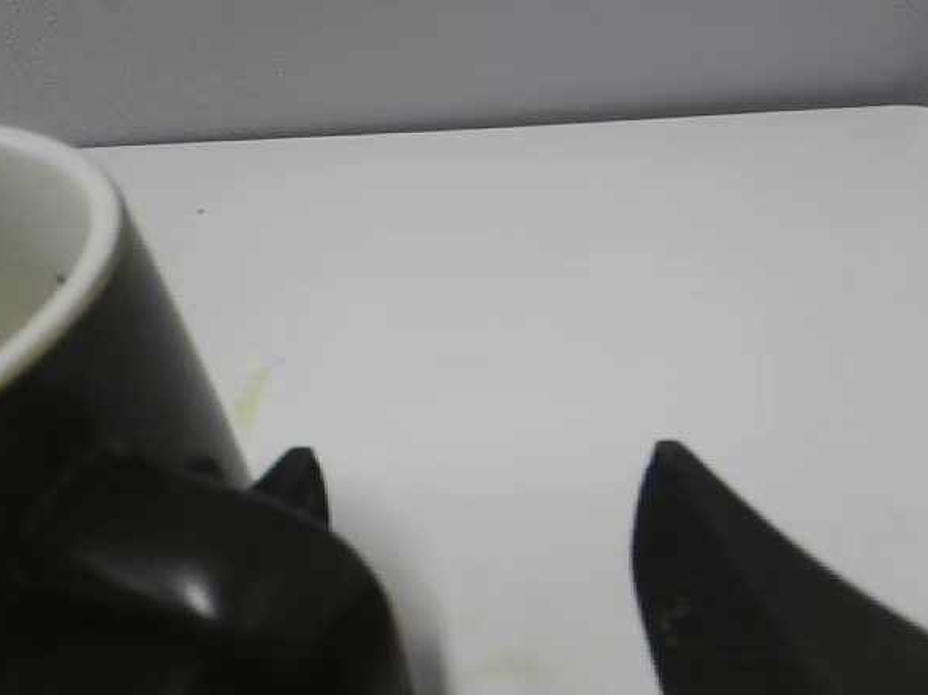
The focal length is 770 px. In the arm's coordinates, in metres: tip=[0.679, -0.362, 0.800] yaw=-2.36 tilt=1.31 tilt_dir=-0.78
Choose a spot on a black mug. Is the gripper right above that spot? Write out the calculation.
Black mug: at (148, 578)
Spot straight below the gripper: (489, 621)
Gap right in the picture ~ -0.027 m
Gap up in the picture ~ -0.040 m (measured parallel to the ground, though from here the point appears above the landing spot)
Picture right, in the arm's axes = (cos(yaw), sin(yaw)) = (cos(-2.36), sin(-2.36)) = (-0.710, -0.704)
Picture up, in the arm's axes = (-sin(yaw), cos(yaw)) = (0.704, -0.710)
Move = gap right * picture right + gap up * picture up = -0.027 * (-0.710, -0.704) + (-0.040) * (0.704, -0.710) = (-0.009, 0.047) m
New position = tip + move = (0.679, -0.362) + (-0.009, 0.047) = (0.670, -0.315) m
Length of the move = sqrt((-0.009)**2 + 0.047**2) = 0.048 m
Lined up (within 0.02 m)? 0.048 >= 0.02, so no
